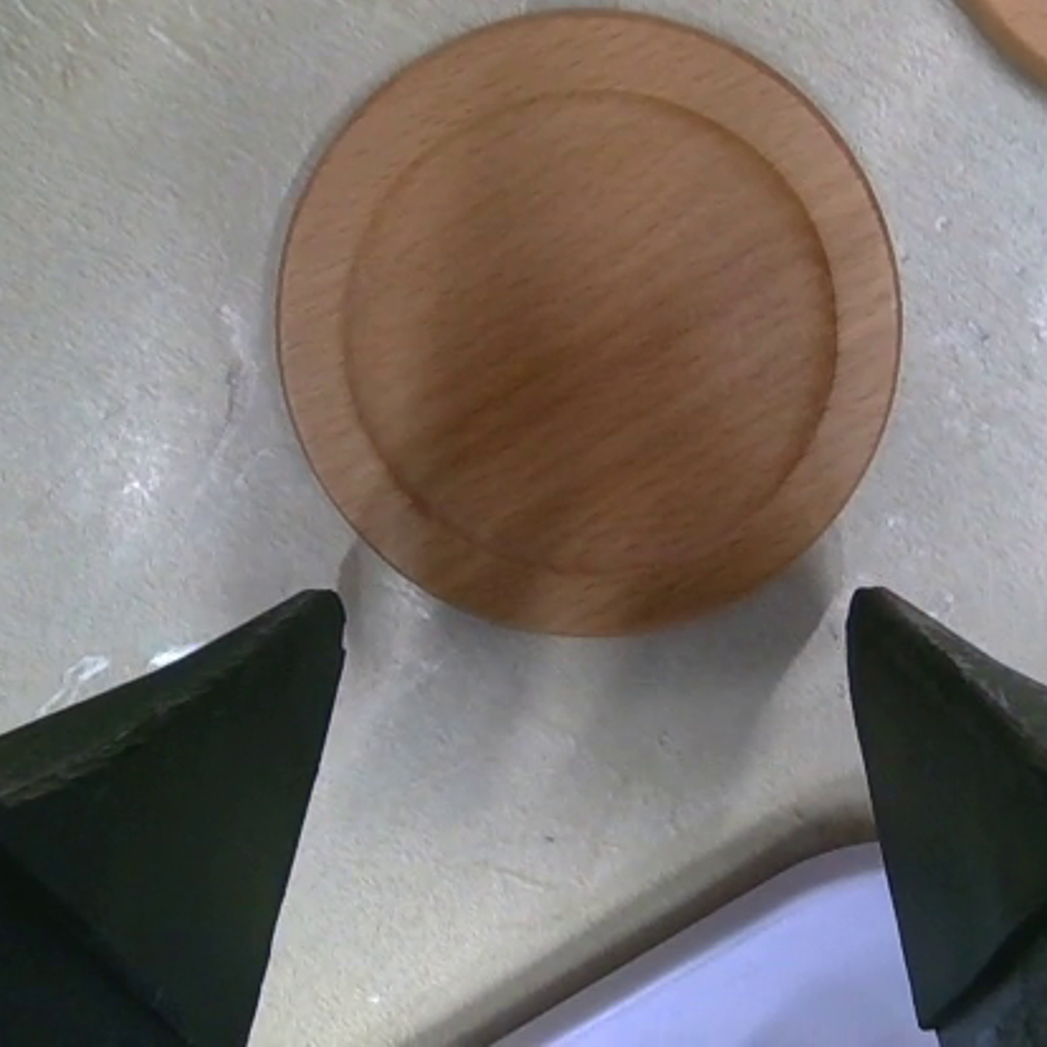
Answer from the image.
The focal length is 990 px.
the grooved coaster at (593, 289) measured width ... 0.09 metres.
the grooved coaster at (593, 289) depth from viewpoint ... 0.14 metres.
